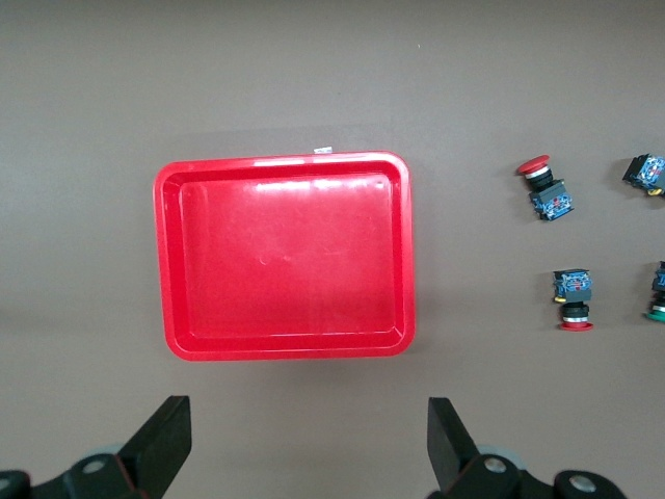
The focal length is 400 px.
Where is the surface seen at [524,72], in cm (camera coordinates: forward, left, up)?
(50.9, -24.0, 23.2)

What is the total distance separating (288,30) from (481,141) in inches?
11.37

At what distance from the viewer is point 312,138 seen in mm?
529

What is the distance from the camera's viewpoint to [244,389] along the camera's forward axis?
566 mm

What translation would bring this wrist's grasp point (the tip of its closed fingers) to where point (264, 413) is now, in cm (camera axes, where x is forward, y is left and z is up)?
(40.3, 9.0, -16.3)

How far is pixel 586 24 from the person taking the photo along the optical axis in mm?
500

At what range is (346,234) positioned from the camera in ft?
1.764

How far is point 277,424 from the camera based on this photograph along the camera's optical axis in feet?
1.864

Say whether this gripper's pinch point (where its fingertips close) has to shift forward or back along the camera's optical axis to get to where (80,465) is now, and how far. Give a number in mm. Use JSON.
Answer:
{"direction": "back", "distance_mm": 61}

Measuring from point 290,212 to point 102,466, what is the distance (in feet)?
1.470

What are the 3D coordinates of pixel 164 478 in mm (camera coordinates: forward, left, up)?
(129, 55, -73)

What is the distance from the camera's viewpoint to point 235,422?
1.873 feet

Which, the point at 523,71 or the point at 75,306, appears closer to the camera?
the point at 523,71

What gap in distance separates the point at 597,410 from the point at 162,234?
0.630 metres

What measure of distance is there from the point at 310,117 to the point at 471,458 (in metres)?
0.483

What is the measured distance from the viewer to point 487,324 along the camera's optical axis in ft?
1.778

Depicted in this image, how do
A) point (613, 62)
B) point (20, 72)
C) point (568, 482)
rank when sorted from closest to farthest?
point (568, 482) < point (613, 62) < point (20, 72)

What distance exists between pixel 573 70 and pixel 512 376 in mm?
407

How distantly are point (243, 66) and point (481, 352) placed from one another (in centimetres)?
49.7

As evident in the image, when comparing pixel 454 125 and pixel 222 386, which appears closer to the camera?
pixel 454 125

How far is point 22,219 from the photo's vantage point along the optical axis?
0.558m

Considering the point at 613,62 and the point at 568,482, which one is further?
the point at 613,62

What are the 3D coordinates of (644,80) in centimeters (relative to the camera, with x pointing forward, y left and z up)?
(50.4, -39.0, 21.9)

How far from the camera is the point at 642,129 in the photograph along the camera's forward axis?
0.510 m

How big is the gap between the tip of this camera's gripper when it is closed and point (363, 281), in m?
0.382

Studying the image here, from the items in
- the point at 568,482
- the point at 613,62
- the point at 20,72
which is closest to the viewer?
the point at 568,482

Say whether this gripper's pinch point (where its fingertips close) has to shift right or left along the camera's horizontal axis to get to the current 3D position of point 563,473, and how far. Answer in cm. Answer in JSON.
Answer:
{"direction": "right", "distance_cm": 6.7}
